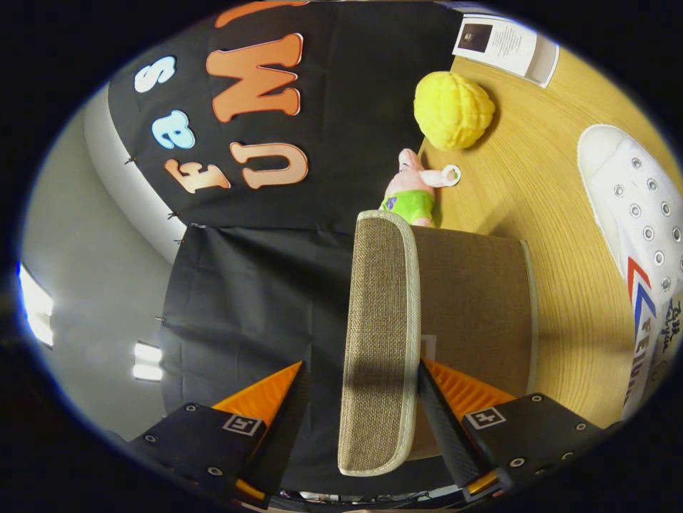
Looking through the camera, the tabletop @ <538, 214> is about 18.6 cm away.
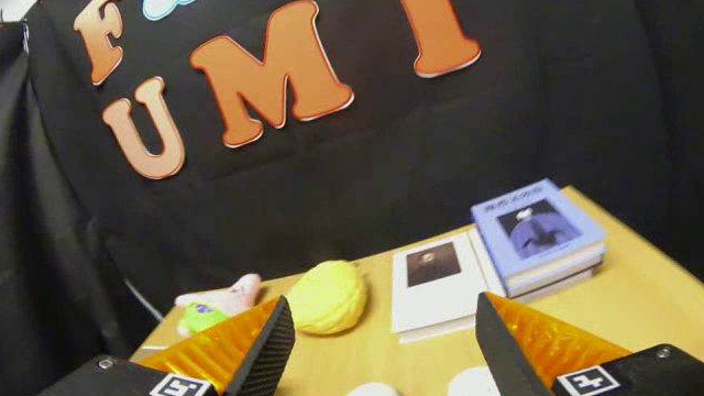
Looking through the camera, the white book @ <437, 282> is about 59.2 cm away.
